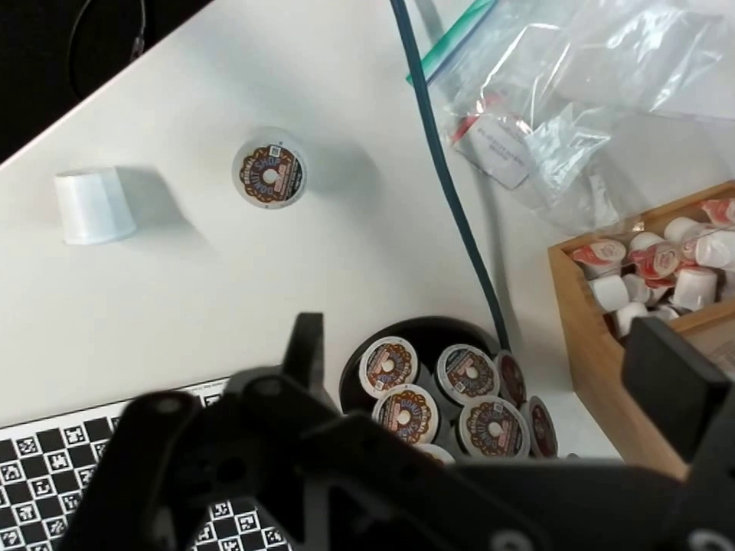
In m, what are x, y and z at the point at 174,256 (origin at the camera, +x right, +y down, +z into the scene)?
(-0.146, -0.014, 0.425)

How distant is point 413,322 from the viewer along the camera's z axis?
0.48 meters

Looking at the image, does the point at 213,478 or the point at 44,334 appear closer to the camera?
the point at 213,478

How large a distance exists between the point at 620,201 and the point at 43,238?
0.44 meters

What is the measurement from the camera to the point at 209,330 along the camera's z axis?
1.508ft

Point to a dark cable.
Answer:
(443,164)

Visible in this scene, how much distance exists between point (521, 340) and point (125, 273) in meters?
0.34

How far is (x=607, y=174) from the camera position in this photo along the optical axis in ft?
1.45

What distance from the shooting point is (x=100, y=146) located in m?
0.38

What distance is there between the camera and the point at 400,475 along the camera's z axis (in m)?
0.08

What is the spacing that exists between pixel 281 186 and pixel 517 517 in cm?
31.0

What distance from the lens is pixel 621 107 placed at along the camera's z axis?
0.41m

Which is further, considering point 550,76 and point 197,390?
point 197,390

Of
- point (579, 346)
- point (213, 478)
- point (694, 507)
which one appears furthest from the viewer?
point (579, 346)

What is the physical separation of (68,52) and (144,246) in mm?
899

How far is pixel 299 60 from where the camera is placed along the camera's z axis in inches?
14.58

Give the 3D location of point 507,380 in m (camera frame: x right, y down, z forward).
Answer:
(0.112, 0.084, 0.449)

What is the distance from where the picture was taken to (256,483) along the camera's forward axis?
116 mm
